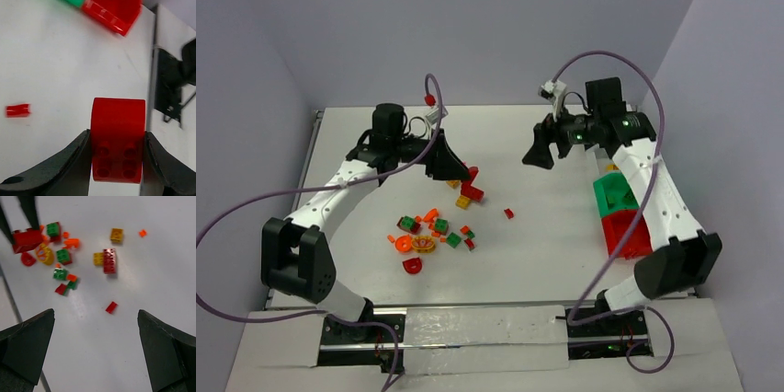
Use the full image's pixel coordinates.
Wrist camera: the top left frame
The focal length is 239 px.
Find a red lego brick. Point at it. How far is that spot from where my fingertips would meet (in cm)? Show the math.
Where the fingertips would meet: pixel (117, 136), depth ≈ 14.9 cm
Red lego brick: pixel (117, 143), depth ≈ 13.8 cm
Forward = object depth - fingertip depth = 13.8 - 14.9 = -1.1 cm
Right of the fingertips ≈ 0.1 cm
Down from the fingertips ≈ 0.3 cm
Straight-line distance = sqrt(forward^2 + right^2 + down^2) = sqrt((-1.1)^2 + 0.1^2 + 0.3^2) = 1.1 cm
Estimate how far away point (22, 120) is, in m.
0.369
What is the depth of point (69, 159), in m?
0.097
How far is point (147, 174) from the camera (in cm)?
11.0
